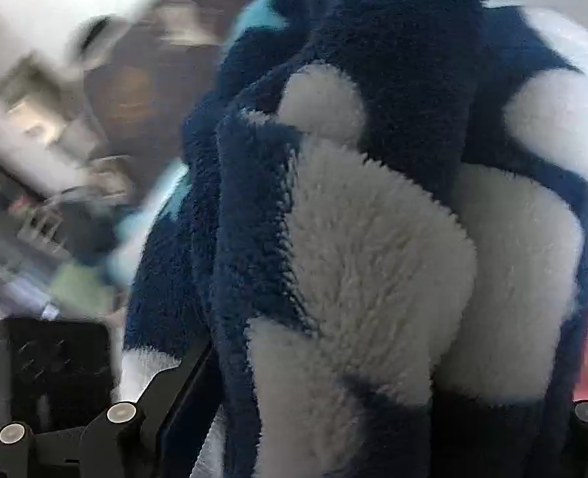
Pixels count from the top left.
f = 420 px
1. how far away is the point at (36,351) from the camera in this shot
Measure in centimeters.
14.8 centimeters
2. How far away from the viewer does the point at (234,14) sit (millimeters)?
784 millimeters
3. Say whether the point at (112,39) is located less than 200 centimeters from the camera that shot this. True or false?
true
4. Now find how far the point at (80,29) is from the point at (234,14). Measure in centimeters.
84.0 centimeters
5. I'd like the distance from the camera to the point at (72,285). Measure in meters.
1.305 meters
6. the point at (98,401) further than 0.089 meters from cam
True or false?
true
